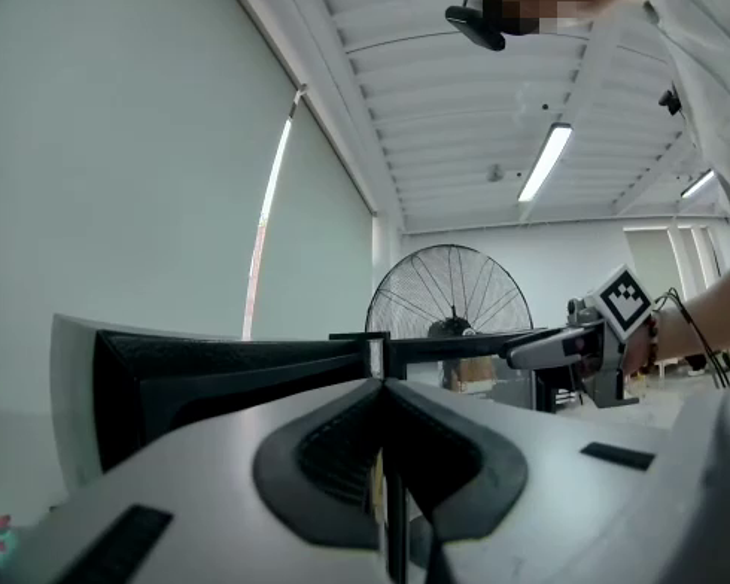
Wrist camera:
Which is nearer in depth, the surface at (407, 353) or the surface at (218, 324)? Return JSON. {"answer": "surface at (407, 353)"}
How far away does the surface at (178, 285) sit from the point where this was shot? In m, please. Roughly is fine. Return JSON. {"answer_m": 0.6}
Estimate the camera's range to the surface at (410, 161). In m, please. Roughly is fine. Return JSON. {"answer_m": 2.2}
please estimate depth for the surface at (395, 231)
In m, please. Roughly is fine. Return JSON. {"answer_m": 3.1}
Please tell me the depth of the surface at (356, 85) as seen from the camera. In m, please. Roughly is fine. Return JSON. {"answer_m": 1.4}
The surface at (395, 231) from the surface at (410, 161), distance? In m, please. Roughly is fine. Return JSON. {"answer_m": 1.1}
